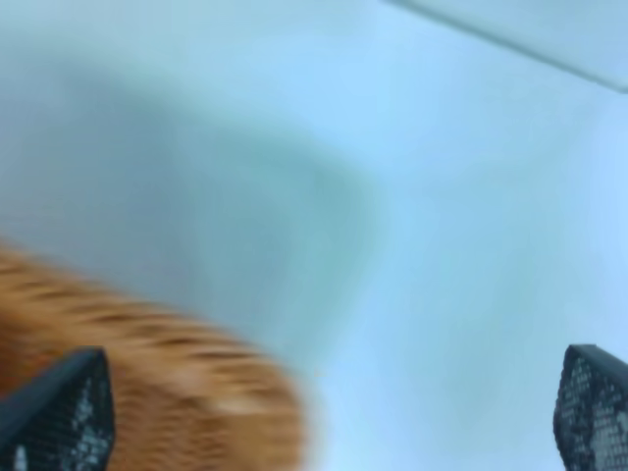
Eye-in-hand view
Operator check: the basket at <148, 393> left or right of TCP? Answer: left
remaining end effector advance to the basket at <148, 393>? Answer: That'd be 14.0cm.
